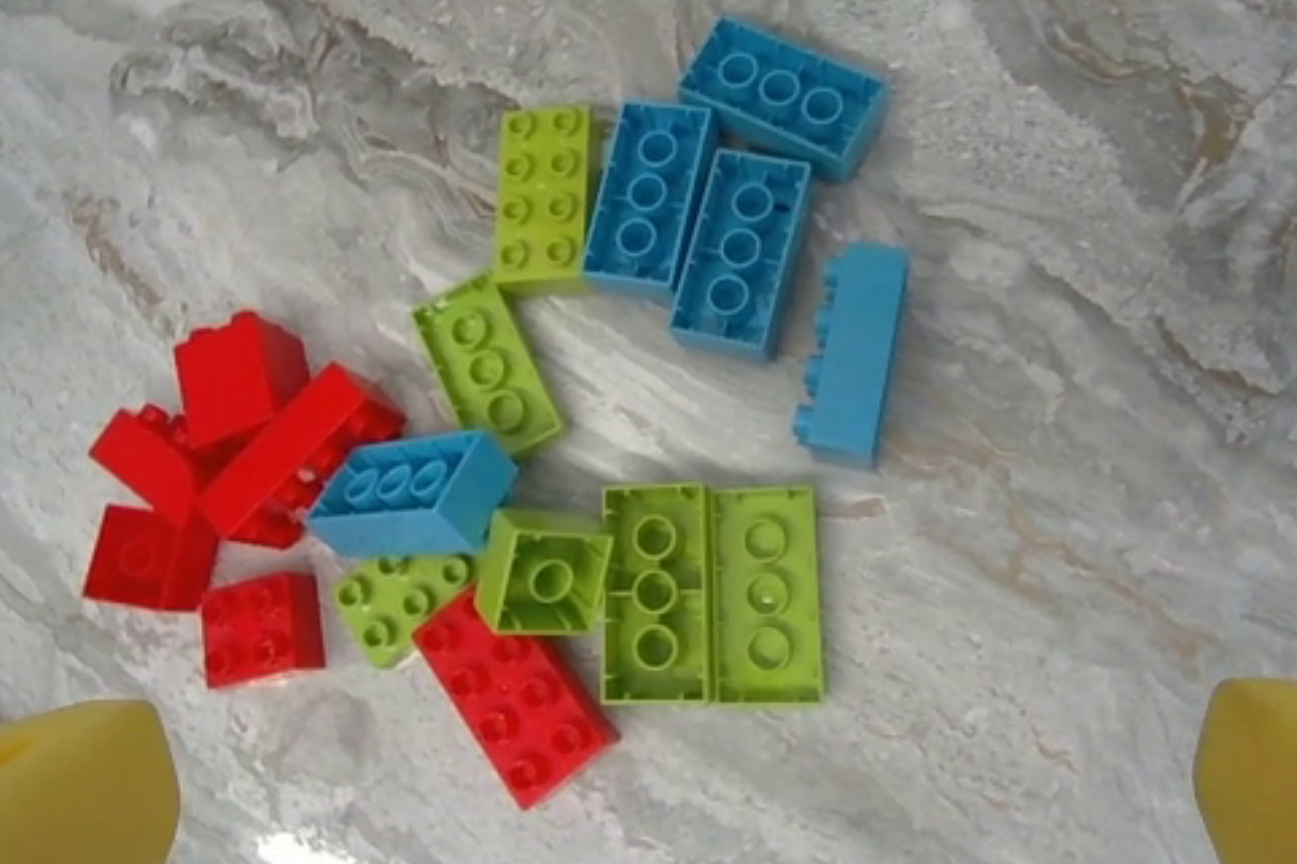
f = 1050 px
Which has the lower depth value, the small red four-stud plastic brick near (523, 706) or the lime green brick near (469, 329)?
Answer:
small red four-stud plastic brick
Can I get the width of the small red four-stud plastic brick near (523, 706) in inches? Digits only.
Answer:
1.3
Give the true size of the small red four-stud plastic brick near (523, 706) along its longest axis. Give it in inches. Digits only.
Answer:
2.4
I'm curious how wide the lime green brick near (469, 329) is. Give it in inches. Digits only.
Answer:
1.2
